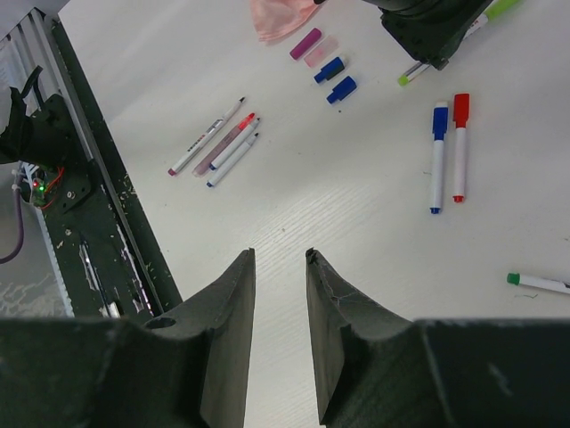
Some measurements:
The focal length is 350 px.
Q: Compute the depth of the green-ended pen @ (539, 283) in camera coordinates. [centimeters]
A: 28.6 centimeters
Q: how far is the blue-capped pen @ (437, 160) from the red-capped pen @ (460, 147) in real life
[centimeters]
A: 2.3 centimeters
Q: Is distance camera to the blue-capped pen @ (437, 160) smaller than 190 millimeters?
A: no
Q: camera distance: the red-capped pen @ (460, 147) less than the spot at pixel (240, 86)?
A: yes
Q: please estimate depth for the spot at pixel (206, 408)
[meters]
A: 0.065 meters
